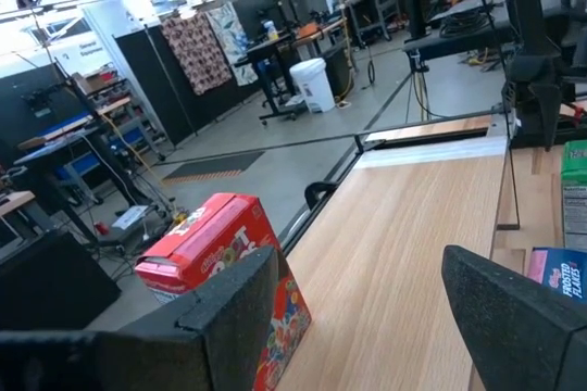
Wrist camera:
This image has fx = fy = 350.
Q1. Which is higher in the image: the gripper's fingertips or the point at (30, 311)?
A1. the gripper's fingertips

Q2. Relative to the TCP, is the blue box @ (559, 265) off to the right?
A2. yes

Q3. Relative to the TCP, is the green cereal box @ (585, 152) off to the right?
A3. yes

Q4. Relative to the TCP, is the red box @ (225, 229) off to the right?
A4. no

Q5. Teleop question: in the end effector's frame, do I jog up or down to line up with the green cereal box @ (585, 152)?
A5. down

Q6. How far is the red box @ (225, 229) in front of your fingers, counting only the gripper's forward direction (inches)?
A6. 3.5

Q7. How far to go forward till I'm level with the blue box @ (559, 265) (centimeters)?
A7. 14.0

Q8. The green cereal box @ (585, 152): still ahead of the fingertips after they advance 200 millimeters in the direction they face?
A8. yes

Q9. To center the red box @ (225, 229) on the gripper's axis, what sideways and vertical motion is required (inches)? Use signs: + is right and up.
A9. (-2.8, -1.2)

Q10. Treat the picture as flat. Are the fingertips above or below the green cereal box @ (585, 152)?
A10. below

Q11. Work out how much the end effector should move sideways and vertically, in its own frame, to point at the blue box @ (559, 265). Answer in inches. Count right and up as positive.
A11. (6.6, -3.4)

